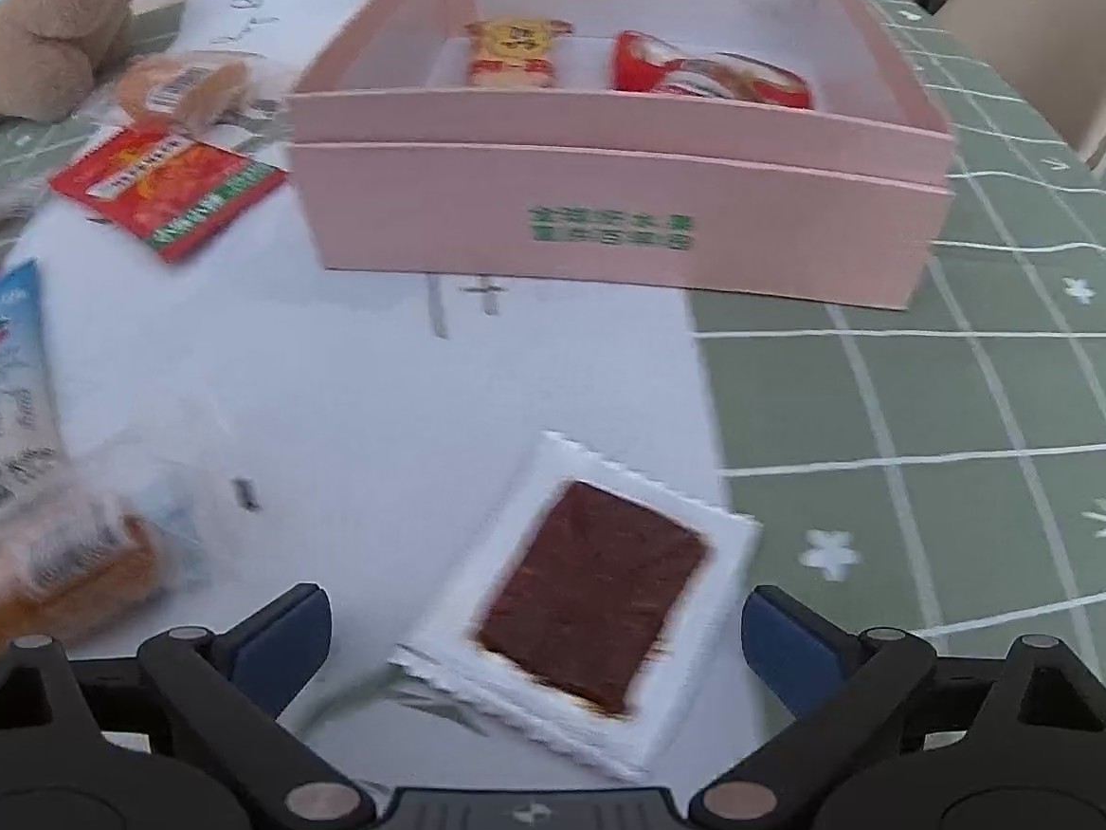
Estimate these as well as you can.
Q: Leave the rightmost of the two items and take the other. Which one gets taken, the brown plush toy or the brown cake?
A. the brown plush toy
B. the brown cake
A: A. the brown plush toy
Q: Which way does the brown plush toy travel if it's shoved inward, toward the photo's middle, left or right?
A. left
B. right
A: B. right
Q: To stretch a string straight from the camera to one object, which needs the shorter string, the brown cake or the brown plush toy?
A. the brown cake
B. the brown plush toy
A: A. the brown cake
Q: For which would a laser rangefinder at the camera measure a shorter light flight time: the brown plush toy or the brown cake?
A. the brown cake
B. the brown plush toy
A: A. the brown cake
